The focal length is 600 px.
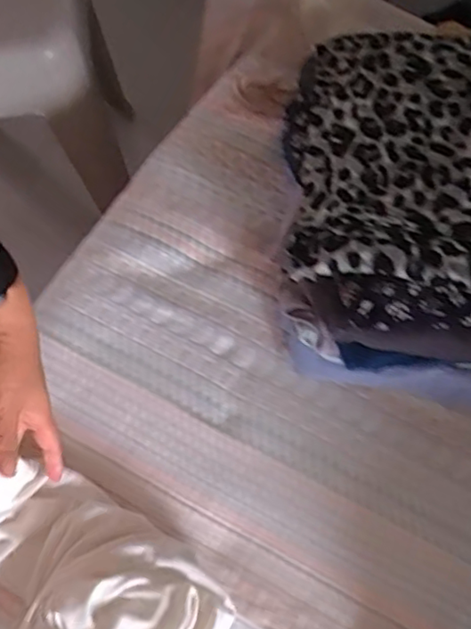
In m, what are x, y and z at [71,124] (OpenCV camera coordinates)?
(-0.226, -0.259, 0.848)

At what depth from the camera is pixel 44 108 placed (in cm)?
81.3

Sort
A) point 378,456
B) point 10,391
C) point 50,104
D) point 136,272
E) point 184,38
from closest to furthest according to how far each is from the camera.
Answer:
point 10,391
point 378,456
point 136,272
point 50,104
point 184,38

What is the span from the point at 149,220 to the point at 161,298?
8.9 cm

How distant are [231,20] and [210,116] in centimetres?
16.9

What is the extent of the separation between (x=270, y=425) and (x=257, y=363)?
6.4 centimetres

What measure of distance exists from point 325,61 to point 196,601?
0.552 metres

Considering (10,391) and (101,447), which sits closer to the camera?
(10,391)

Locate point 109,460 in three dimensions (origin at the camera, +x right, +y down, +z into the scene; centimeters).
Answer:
(-12.0, 14.1, 56.6)

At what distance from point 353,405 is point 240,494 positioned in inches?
5.46

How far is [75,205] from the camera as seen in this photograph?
1185 mm

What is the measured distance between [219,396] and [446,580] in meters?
0.267

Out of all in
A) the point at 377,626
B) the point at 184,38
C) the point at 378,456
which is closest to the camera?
the point at 377,626

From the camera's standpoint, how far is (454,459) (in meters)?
0.559

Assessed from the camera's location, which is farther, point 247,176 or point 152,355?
point 247,176

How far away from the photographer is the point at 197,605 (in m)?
0.479

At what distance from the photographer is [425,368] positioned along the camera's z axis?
22.28 inches

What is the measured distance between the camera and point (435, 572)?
52.6cm

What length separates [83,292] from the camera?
24.74 inches

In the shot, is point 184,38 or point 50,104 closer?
point 50,104

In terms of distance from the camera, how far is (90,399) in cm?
58.8

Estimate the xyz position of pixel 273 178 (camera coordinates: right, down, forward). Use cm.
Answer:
(4.2, -14.7, 67.2)

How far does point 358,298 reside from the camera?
50.8 centimetres
